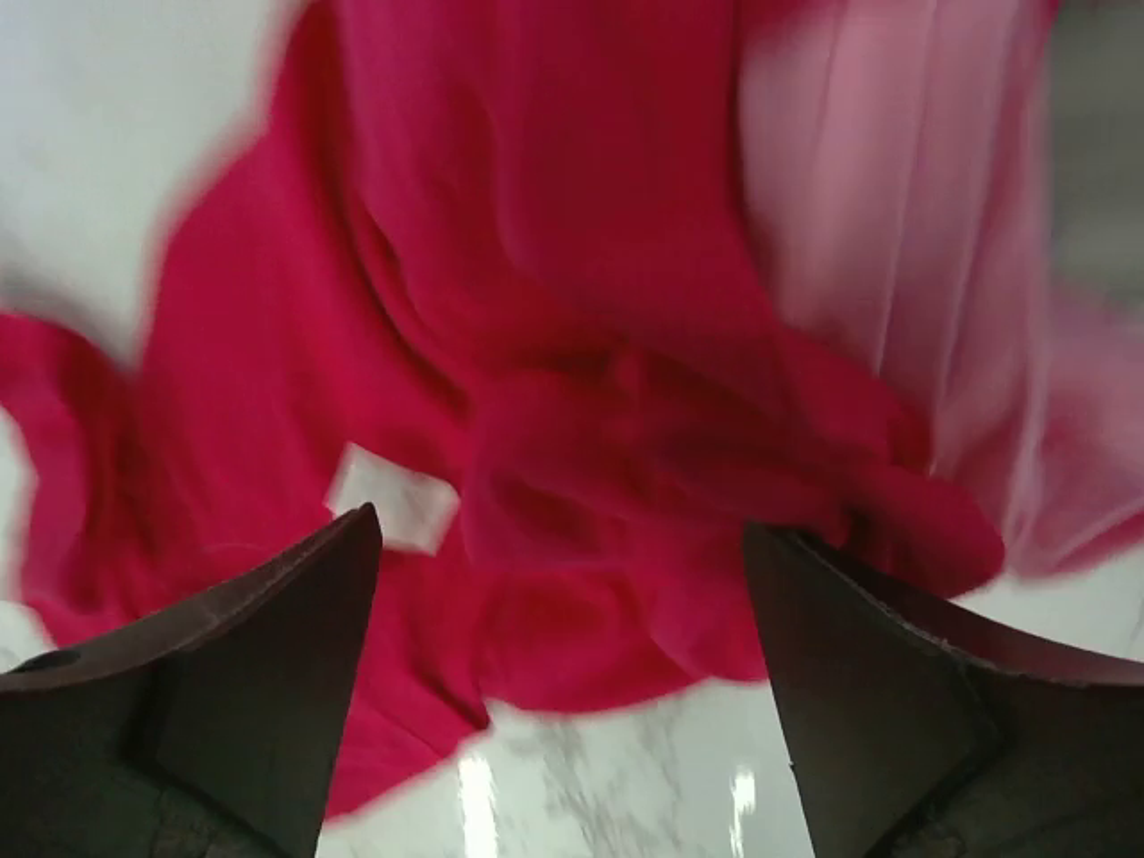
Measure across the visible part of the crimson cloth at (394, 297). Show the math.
True size ≈ 24.4 cm
Opposite edges: (288, 49), (573, 712)
Size in pixels = √((573 - 288)² + (712 - 49)²) = 722 px
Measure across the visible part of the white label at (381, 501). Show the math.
True size ≈ 4.7 cm
Opposite edges: (334, 482), (447, 527)
Size in pixels = √((447 - 334)² + (527 - 482)²) = 122 px
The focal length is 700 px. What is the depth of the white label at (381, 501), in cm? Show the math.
Depth = focal length × true size / size in pixels = 700 × 4.7 / 122 = 27.0 cm
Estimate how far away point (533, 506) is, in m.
0.19
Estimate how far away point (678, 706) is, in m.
0.28
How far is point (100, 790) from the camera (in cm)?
6.2
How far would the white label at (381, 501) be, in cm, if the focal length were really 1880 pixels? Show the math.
Depth = focal length × true size / size in pixels = 1880 × 4.7 / 122 = 72.4 cm
